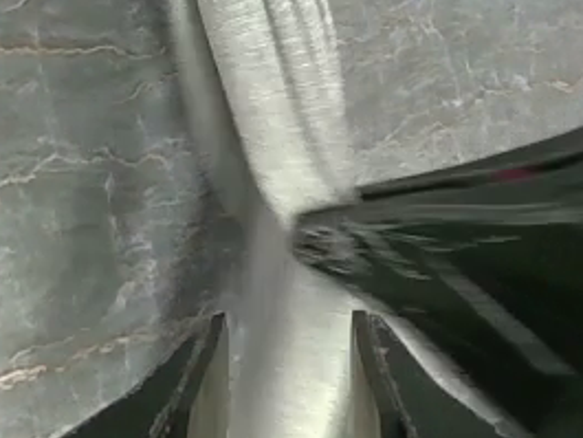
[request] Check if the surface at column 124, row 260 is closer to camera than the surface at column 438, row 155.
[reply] yes
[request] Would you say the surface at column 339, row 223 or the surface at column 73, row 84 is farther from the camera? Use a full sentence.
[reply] When the surface at column 339, row 223 and the surface at column 73, row 84 are compared by camera distance, the farther is the surface at column 73, row 84.
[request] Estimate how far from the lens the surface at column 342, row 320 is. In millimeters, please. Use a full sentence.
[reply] Seen from the camera, the surface at column 342, row 320 lies at a depth of 242 millimeters.
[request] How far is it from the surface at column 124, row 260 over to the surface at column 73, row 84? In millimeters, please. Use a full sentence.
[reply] The distance separating the surface at column 124, row 260 and the surface at column 73, row 84 is roughly 57 millimeters.
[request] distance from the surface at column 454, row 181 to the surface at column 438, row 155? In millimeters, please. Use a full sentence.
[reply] Measured point to point, the surface at column 454, row 181 and the surface at column 438, row 155 are 165 millimeters apart.
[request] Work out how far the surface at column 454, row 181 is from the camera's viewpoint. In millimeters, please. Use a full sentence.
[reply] The distance between the lens and the surface at column 454, row 181 is 194 millimeters.
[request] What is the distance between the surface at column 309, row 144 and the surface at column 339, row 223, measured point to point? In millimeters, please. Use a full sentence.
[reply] Between the surface at column 309, row 144 and the surface at column 339, row 223, the distance is 23 millimeters.
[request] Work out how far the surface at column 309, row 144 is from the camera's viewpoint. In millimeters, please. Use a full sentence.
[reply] The distance between the lens and the surface at column 309, row 144 is 216 millimeters.
